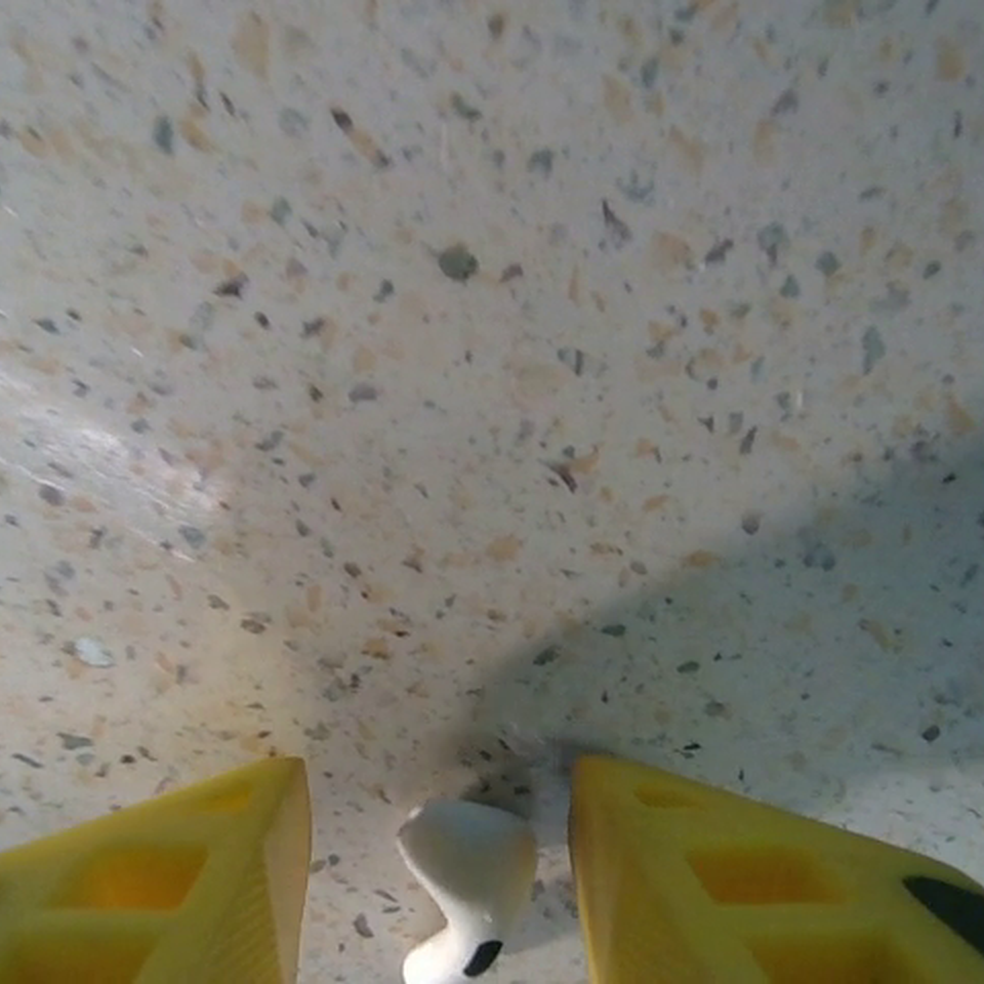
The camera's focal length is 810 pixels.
> Please give the horizontal and the vertical move that line up the jaws with the white earbud at pixel (466, 878).
right: 0.3 centimeters, down: 0.7 centimeters
> Estimate the distance from the camera to the white earbud at pixel (466, 878).
9.2 centimeters
